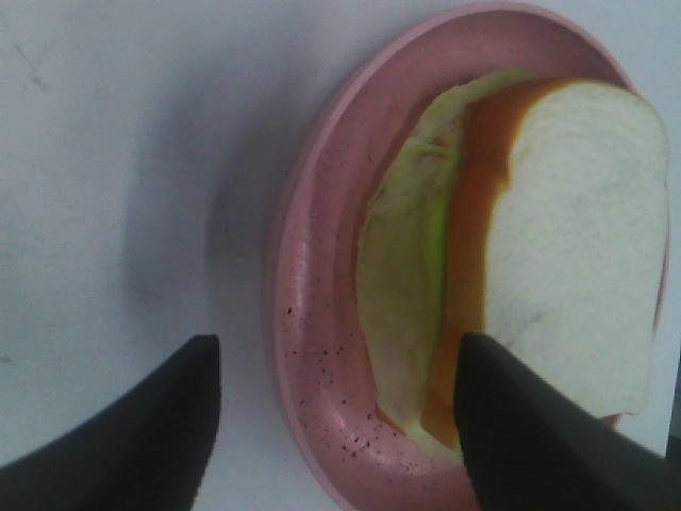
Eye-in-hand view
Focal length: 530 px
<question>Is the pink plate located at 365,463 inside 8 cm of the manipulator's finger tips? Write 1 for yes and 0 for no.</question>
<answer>0</answer>
